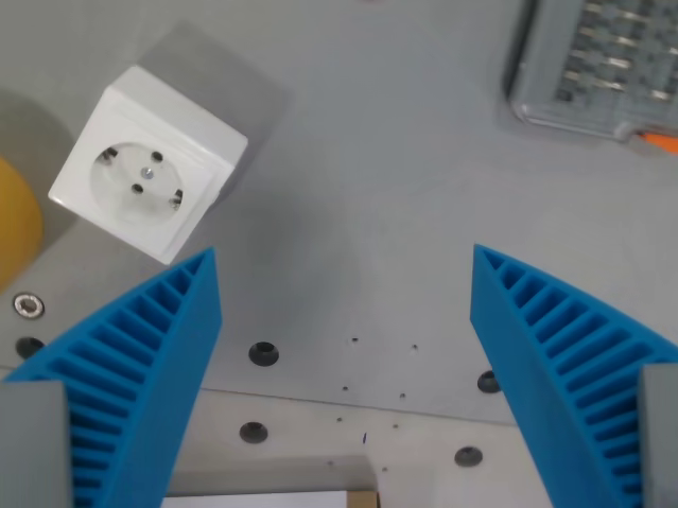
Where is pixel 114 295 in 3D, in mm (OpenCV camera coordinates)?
(-127, 23, 364)

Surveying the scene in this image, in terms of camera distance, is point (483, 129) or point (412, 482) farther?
point (412, 482)

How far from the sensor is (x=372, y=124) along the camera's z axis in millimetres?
323

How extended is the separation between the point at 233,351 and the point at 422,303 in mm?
115

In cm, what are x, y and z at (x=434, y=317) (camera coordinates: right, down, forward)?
(5.6, 3.7, 37.2)

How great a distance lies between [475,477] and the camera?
0.427m

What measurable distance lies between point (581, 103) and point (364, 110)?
10.3cm

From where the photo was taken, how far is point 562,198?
0.341m

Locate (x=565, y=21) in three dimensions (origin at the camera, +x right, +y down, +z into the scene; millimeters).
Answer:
(102, -105, 292)

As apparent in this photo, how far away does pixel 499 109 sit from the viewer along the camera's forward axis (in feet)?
1.050

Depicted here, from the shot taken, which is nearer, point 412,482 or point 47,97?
point 47,97

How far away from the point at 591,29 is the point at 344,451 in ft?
0.928

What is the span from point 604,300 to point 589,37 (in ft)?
0.497

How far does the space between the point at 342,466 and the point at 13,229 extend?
0.802ft

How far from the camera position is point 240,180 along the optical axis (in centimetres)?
33.5

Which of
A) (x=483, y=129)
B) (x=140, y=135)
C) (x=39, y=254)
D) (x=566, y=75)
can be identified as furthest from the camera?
(x=39, y=254)

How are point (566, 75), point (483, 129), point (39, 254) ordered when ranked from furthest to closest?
1. point (39, 254)
2. point (483, 129)
3. point (566, 75)

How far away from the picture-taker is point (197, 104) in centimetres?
31.7

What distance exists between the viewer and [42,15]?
29.9 cm

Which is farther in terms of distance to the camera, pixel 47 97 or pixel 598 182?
pixel 598 182

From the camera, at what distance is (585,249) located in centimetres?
35.4

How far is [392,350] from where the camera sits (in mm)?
382

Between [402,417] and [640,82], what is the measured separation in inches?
9.17
